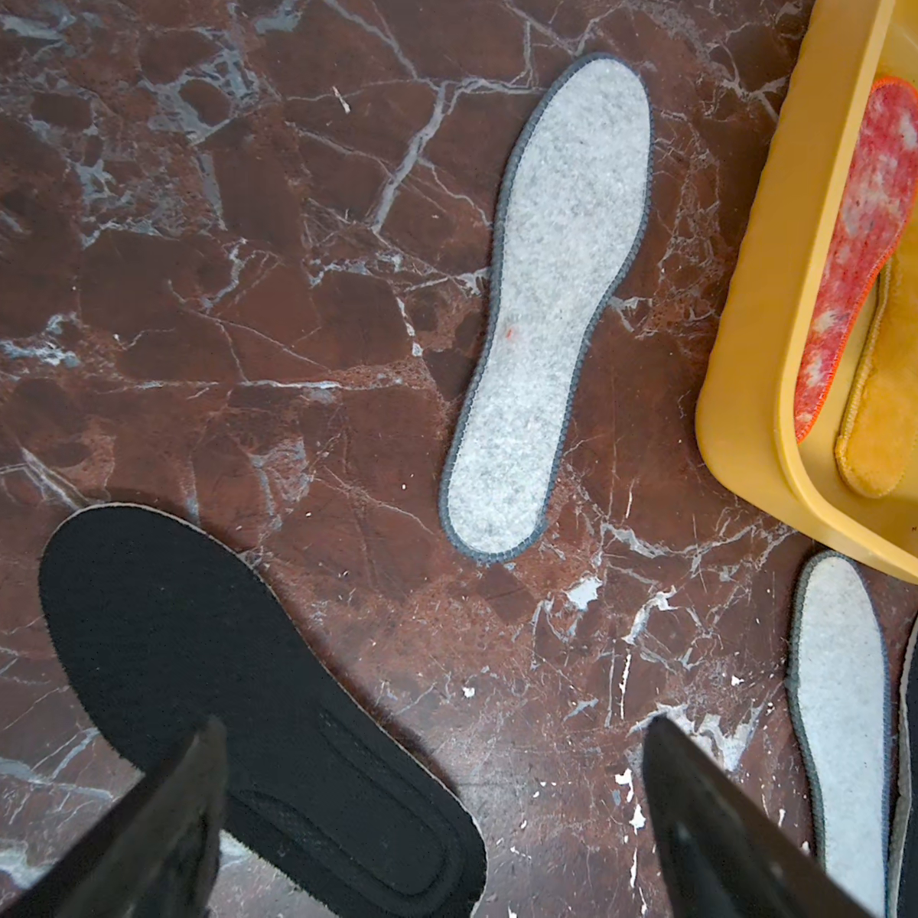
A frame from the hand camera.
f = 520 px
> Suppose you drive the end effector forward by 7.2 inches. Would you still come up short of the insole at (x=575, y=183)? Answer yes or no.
Yes
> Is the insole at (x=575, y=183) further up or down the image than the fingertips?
Up
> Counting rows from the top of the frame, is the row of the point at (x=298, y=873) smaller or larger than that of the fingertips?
Larger
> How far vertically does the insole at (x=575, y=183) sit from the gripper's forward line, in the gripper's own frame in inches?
Up: 3.4 inches
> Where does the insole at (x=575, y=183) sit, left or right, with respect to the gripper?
Right
